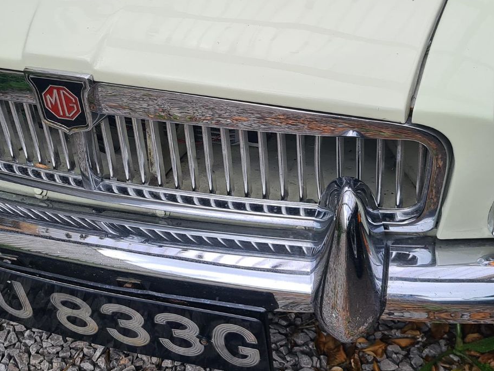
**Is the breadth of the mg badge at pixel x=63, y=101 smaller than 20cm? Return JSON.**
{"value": true}

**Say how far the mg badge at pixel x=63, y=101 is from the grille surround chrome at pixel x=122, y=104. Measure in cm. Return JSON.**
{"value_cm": 7.3}

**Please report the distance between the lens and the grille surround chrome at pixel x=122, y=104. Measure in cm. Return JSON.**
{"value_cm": 108.5}

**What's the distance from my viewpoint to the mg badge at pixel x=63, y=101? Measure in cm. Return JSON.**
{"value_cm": 110.3}

